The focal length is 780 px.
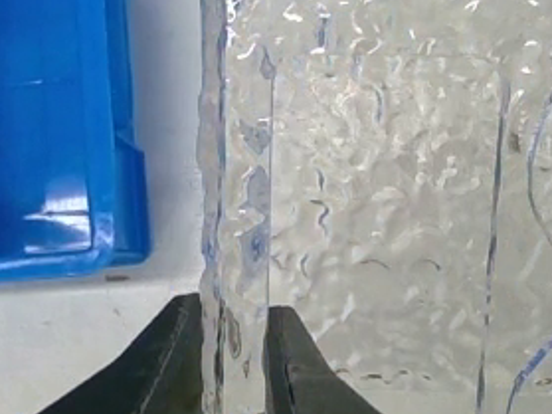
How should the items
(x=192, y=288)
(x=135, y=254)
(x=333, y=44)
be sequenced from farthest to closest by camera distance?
(x=192, y=288) > (x=135, y=254) > (x=333, y=44)

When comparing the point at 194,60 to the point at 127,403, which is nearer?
the point at 127,403

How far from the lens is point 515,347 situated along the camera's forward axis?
13.2 cm

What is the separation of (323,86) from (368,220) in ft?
0.08

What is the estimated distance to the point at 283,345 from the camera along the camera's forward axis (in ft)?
0.38

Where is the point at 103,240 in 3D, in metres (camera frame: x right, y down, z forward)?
(-0.068, 0.013, 0.305)

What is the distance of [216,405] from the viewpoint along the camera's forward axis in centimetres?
12.8

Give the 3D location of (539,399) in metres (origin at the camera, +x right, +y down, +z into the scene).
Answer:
(0.045, 0.033, 0.134)

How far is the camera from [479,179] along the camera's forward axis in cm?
12.6

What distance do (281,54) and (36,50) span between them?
0.31 metres

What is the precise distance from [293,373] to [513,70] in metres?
0.06

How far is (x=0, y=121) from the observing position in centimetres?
39.4

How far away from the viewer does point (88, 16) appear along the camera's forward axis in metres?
0.31

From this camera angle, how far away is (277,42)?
11.8cm

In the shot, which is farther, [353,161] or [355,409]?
[353,161]

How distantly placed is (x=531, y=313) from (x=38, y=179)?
0.31 meters

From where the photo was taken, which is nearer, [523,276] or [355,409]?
[355,409]

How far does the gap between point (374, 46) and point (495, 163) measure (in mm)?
27

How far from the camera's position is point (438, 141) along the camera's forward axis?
4.91 inches

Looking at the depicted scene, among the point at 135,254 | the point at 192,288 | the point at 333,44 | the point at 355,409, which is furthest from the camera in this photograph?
the point at 192,288

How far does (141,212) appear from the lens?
376 mm

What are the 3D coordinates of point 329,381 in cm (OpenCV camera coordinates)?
(0.7, 2.3, 10.1)

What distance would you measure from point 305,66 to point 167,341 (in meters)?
0.05
